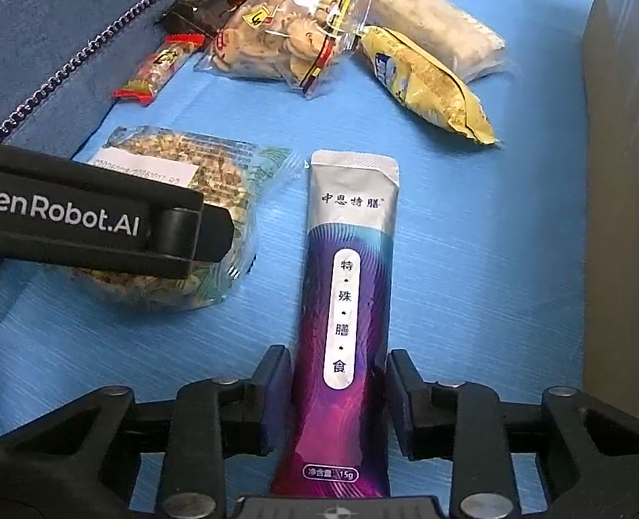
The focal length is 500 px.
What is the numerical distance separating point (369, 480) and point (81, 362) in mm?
124

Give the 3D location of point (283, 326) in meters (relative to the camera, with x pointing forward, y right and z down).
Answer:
(0.190, -0.014, 0.025)

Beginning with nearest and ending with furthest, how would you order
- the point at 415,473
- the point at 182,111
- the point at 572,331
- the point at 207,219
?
the point at 207,219 → the point at 415,473 → the point at 572,331 → the point at 182,111

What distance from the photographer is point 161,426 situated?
0.086 metres

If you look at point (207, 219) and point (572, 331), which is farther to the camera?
point (572, 331)

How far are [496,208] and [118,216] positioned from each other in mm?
172

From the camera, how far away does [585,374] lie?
16.7 cm

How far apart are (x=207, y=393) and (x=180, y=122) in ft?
0.680

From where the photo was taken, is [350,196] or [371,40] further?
[371,40]

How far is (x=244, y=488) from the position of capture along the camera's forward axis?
140 mm

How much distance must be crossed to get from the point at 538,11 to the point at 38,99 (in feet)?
1.157

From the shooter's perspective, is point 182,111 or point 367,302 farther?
point 182,111

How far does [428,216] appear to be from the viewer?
0.716ft

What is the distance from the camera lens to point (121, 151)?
203mm

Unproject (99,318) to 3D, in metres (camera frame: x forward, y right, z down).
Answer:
(0.194, -0.091, 0.025)

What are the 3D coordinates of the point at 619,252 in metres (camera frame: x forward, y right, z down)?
(0.160, 0.109, -0.002)

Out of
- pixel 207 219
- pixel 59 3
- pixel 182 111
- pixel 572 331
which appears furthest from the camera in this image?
pixel 182 111

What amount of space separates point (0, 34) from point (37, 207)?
0.175 metres

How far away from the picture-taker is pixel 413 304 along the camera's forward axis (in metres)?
0.193

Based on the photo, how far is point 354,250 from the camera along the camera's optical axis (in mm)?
177

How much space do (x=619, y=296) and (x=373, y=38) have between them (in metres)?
0.190

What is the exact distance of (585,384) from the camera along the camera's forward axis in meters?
0.163

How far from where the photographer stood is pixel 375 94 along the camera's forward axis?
26.9 cm
